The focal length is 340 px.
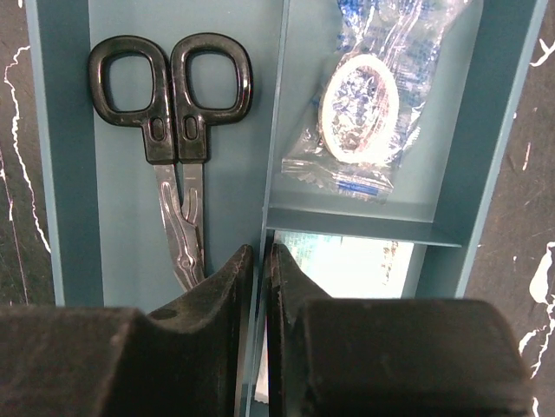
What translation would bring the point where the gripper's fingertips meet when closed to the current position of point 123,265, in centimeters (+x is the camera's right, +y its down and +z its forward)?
(-6.2, 0.8, 0.6)

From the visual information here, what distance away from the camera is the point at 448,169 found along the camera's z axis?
0.140 m

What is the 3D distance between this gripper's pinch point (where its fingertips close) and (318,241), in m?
0.027

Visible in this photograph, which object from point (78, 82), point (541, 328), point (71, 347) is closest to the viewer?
point (71, 347)

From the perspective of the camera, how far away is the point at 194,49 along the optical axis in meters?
0.125

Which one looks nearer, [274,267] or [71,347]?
[71,347]

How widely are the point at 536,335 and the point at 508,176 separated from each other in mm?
85

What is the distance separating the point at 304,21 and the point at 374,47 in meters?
0.028

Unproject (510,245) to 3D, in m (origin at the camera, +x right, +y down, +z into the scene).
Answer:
(0.106, 0.015, 0.154)

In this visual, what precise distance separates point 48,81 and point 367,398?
13.3cm

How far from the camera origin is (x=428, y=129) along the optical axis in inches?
5.40

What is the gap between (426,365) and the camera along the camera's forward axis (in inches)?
1.19

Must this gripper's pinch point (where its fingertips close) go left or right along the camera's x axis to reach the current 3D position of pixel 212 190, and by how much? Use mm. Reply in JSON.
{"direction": "left", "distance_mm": 20}

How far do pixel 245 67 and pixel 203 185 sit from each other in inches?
1.95

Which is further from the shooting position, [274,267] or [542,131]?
[542,131]

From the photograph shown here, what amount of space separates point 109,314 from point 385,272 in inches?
5.53

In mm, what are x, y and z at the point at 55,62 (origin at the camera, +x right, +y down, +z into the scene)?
(-75, -51, 114)

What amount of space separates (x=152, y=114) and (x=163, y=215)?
41mm

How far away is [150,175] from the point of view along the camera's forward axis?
0.144 meters

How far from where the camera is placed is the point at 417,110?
13.3cm

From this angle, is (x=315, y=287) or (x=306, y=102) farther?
(x=306, y=102)

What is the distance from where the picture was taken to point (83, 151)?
0.132 m

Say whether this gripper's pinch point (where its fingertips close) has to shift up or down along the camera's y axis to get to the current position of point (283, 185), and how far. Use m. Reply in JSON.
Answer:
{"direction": "up", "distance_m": 0.028}

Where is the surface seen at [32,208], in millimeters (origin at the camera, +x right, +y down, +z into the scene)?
(-107, -2, 147)

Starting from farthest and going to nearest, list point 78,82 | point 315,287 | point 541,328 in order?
point 541,328 → point 78,82 → point 315,287

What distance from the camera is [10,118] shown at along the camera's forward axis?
136 millimetres

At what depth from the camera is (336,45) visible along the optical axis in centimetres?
12.9
